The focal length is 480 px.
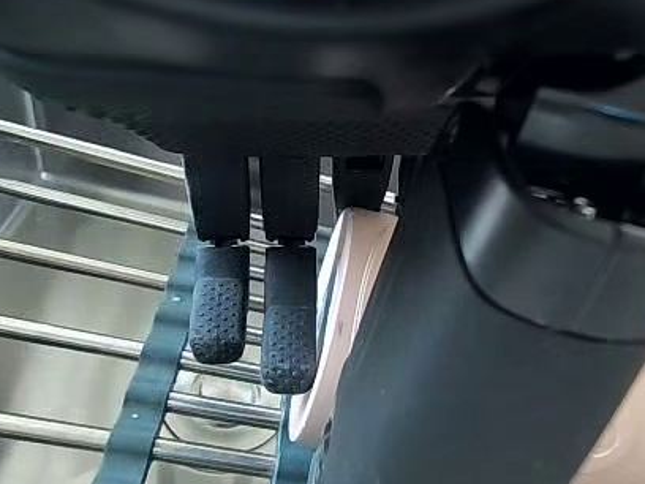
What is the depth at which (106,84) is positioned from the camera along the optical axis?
5.6 cm

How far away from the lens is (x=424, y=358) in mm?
62

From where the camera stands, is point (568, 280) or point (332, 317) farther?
point (332, 317)

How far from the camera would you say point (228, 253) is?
14.2 cm

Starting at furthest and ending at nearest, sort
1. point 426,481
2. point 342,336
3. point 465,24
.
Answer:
point 342,336 → point 426,481 → point 465,24

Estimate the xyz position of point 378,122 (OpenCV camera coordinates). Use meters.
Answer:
(0.009, -0.018, 0.074)

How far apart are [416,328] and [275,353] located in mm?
67

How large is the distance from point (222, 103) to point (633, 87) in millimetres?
46

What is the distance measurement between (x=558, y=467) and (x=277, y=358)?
0.071 m

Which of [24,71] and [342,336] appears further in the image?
[342,336]

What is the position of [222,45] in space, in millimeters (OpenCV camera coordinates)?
(-10, -20, 49)

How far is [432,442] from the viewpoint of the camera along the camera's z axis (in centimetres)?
6.6

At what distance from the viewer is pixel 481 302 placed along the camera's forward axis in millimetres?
55

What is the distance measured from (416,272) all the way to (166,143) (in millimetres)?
54

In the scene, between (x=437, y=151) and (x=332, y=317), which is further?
(x=332, y=317)

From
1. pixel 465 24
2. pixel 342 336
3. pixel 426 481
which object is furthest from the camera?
pixel 342 336

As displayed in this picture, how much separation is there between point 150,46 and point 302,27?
0.016m

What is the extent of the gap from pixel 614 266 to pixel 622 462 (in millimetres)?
101

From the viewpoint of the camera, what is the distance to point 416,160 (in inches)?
3.26

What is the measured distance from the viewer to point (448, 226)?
0.187 ft

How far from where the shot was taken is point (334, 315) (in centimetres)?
13.8

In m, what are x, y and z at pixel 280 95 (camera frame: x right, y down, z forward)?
(-0.005, -0.017, 0.056)

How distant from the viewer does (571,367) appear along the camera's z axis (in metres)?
0.057
